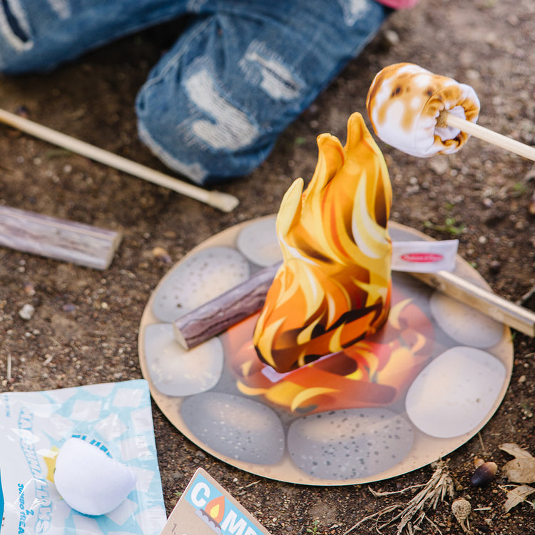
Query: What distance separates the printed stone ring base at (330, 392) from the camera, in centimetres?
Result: 68.0 cm.
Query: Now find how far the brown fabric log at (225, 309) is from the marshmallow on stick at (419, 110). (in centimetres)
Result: 22.5 cm.
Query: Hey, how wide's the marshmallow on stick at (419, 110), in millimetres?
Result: 69 mm.
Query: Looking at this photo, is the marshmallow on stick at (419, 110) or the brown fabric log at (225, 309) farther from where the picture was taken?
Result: The brown fabric log.
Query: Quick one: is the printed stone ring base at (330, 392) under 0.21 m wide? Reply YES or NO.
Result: NO.
